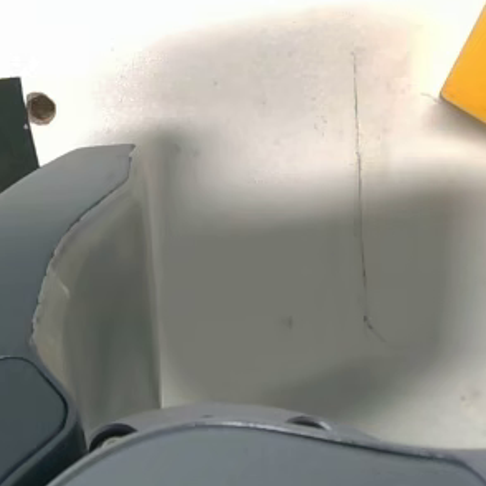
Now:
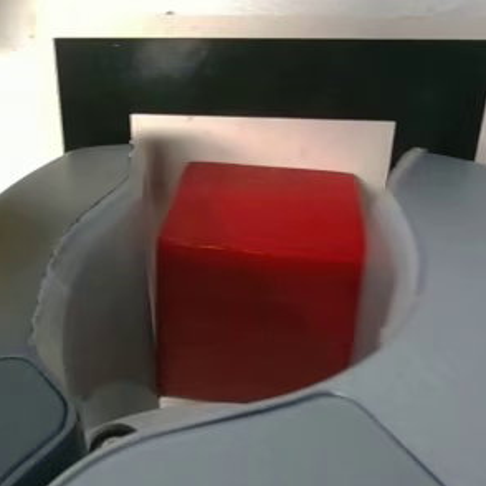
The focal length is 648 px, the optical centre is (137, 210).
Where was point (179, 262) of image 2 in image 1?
out of view
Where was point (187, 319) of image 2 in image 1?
out of view
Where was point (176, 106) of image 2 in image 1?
out of view
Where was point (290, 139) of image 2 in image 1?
out of view
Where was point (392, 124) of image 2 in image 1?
out of view
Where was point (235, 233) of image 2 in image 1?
out of view
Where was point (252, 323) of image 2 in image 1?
out of view
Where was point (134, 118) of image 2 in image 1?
out of view
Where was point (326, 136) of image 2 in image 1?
out of view
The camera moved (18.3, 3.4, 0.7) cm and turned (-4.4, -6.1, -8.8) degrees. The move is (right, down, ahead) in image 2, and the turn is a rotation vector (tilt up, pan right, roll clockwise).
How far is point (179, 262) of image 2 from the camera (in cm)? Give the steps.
In image 1: out of view, so can't triangulate
Depth by eye ≈ 12.6 cm
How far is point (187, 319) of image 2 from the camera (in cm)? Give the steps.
In image 1: out of view, so can't triangulate
Depth by eye ≈ 13.0 cm
